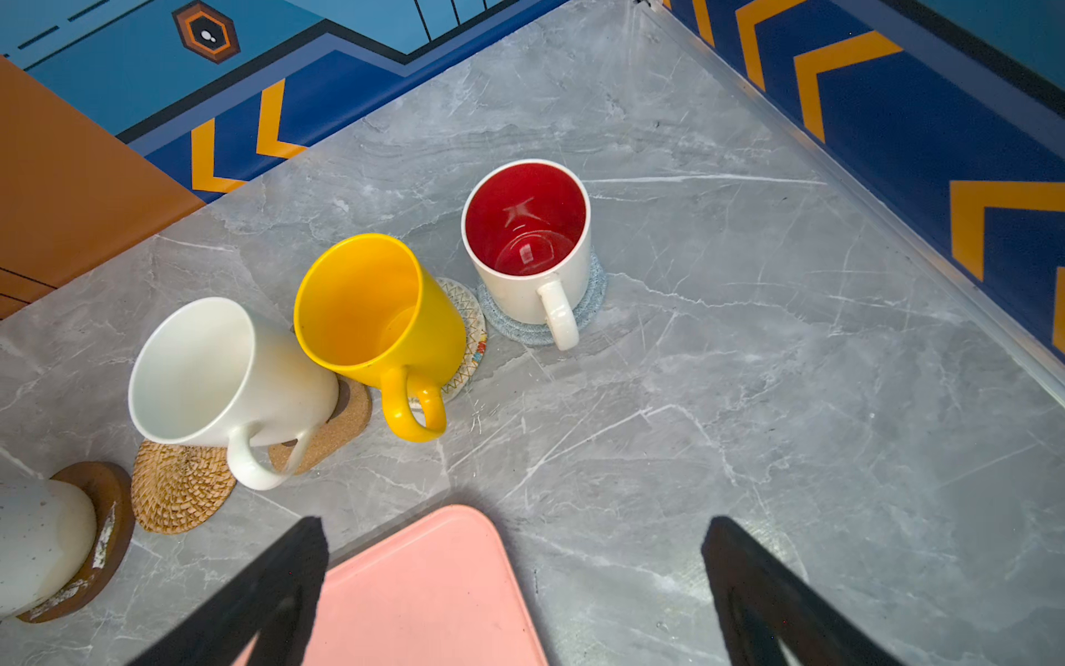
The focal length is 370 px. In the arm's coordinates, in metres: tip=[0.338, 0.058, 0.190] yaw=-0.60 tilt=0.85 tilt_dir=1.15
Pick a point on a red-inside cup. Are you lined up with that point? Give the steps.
Red-inside cup: pixel (527, 242)
Going straight down, the gripper lands at: (567, 497)
Offset right in the picture ≈ -0.021 m
Offset up in the picture ≈ 0.178 m
Picture right, in the arm's axes = (cos(yaw), sin(yaw)) = (cos(-0.60), sin(-0.60)) = (0.825, -0.565)
Picture up, in the arm's axes = (-sin(yaw), cos(yaw)) = (0.565, 0.825)
Move = offset right × picture right + offset up × picture up = -0.021 × (0.825, -0.565) + 0.178 × (0.565, 0.825) = (0.083, 0.159) m
New position = tip + move = (0.338, 0.058) + (0.083, 0.159) = (0.421, 0.217) m
Length of the move = √(0.083² + 0.159²) = 0.179 m
Lined up (within 0.02 m)? 0.179 ≥ 0.02, so no
